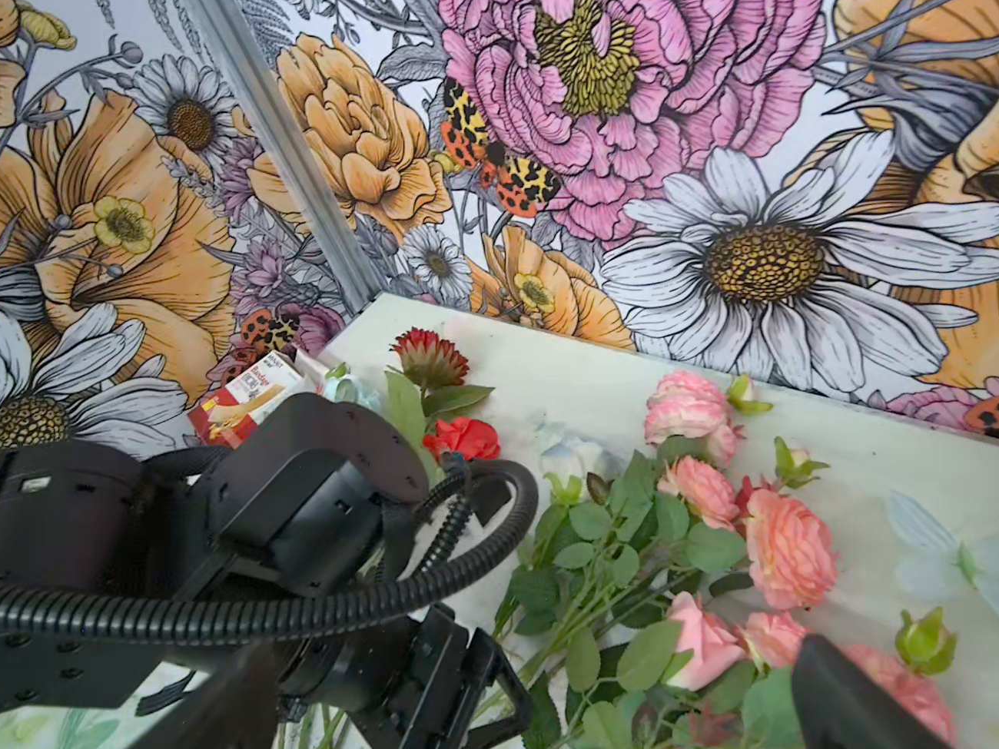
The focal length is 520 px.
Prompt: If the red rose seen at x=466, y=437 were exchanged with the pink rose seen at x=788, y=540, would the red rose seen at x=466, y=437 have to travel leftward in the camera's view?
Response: no

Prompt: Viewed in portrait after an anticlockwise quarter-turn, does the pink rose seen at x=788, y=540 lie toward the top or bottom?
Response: top

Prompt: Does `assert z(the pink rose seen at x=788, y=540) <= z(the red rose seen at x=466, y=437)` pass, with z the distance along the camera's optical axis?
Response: yes

